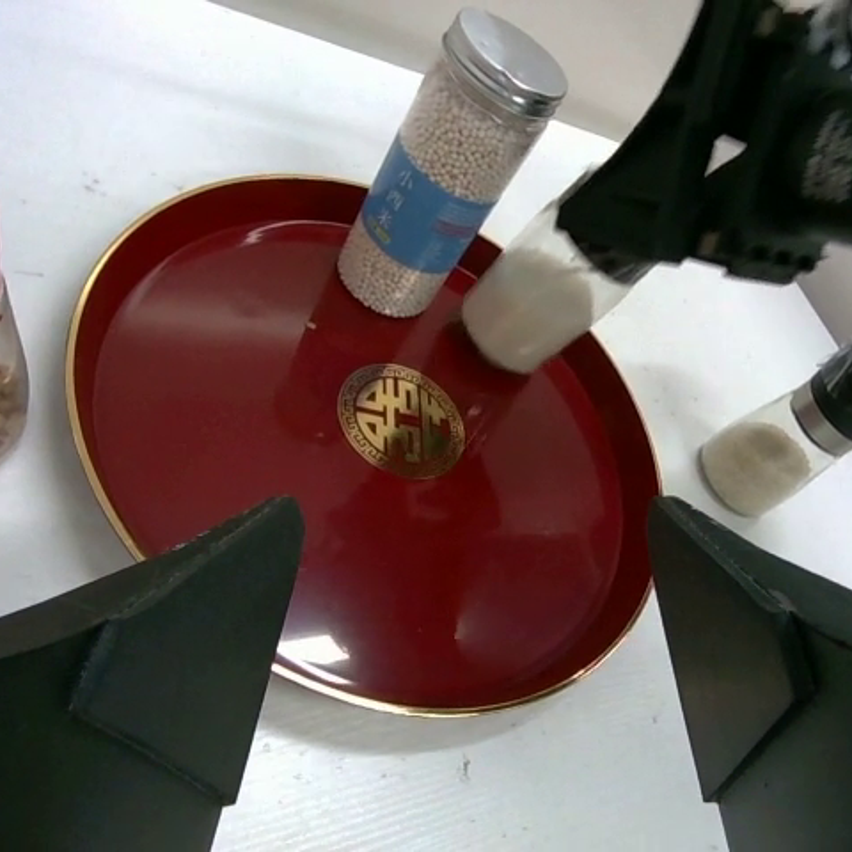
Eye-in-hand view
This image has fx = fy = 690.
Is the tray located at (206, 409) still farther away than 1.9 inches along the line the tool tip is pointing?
yes
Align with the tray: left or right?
The tray? left.
